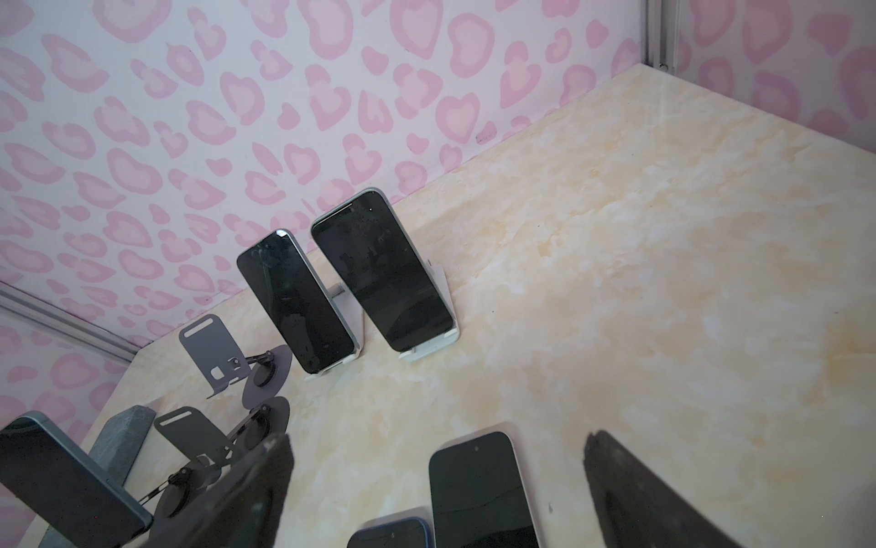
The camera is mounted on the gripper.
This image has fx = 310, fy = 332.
gripper aperture needed for the phone at pixel 360,236?
roughly 0.069 m
Which object, the white stand at pixel 445,339 or the grey block at pixel 114,451, has more distance to the camera?
the grey block
How far off is the phone at pixel 360,236 from whoever took this picture?
roughly 0.261 m
What's the physical length of the phone at pixel 360,236?
roughly 0.144 m
